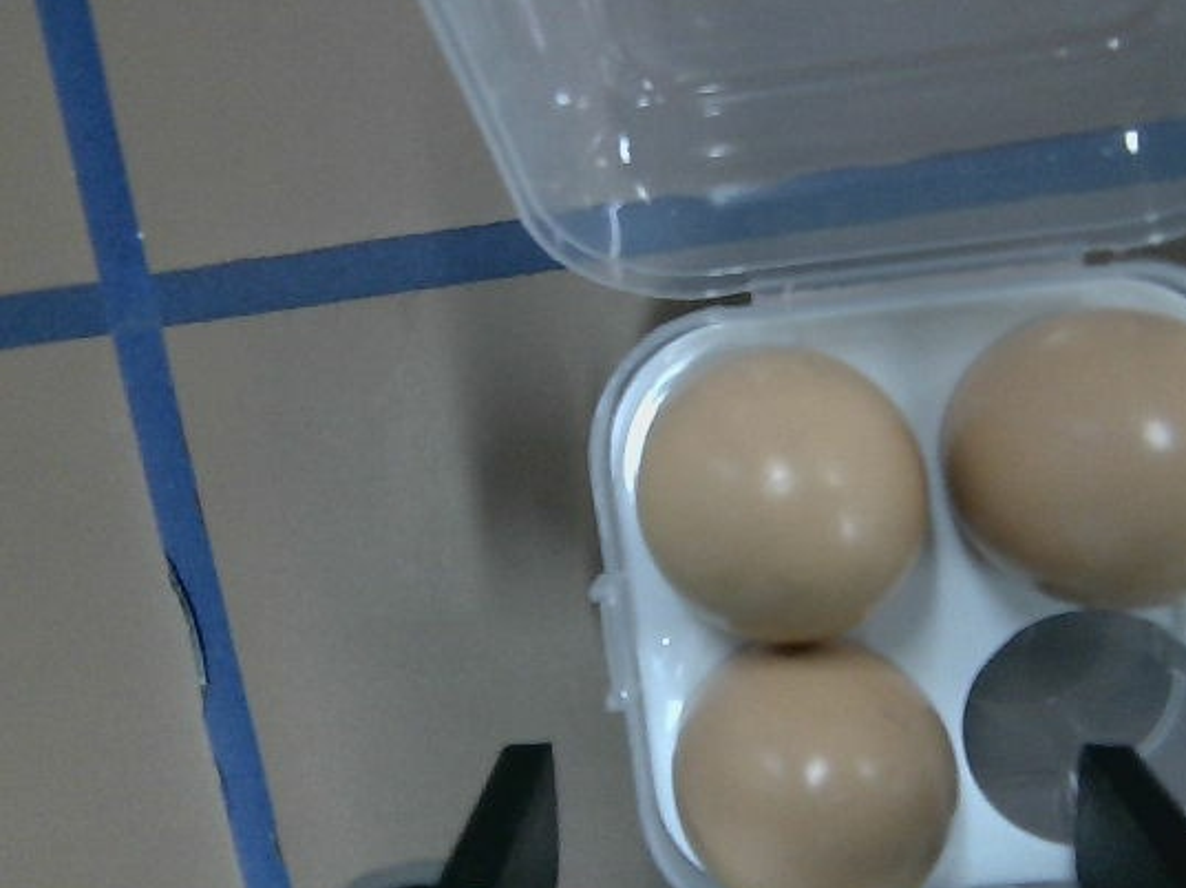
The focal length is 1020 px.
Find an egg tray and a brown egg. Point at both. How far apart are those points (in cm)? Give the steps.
Egg tray: at (911, 336), depth ≈ 15.4 cm
Brown egg: at (811, 763), depth ≈ 14.1 cm
Offset in the image plane ≈ 6.2 cm
Depth offset = 15.4 - 14.1 = 1.3 cm
Distance = √(offset in the image plane² + depth offset²) = √(6.2² + 1.3²) = 6.3 cm
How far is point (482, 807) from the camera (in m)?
0.126
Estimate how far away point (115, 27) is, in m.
0.184
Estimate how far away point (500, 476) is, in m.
0.193
